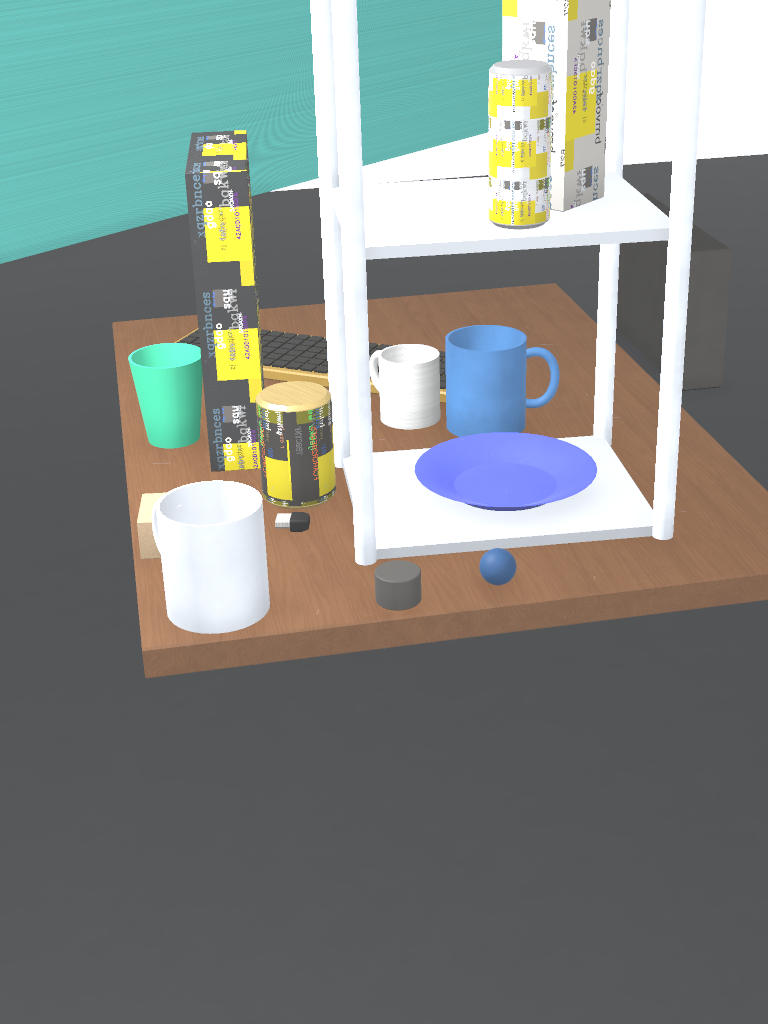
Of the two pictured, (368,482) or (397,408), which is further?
(397,408)

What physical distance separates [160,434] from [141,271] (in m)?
3.470

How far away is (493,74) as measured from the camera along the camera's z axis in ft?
4.024

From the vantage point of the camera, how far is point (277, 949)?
2026 mm

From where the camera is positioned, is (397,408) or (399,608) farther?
(397,408)

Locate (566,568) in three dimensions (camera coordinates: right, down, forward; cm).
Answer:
(16.5, 5.1, 133.9)

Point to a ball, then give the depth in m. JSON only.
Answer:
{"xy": [497, 566], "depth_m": 1.295}

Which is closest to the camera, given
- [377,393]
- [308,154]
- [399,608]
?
[399,608]

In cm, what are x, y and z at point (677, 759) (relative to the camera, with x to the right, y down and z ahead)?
(47.4, 39.9, 239.2)

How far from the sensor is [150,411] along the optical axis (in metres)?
1.593

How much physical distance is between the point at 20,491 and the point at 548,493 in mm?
2189

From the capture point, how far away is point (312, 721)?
2.521 meters

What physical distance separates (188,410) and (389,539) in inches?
13.21

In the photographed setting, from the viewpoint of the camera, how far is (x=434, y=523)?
1.405 meters

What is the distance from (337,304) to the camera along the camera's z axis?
1475 mm

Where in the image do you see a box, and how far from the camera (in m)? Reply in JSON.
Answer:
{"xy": [226, 294], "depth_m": 1.471}

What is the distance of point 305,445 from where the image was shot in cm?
143.4

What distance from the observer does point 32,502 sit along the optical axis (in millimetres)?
3343

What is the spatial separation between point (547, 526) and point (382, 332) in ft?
2.029
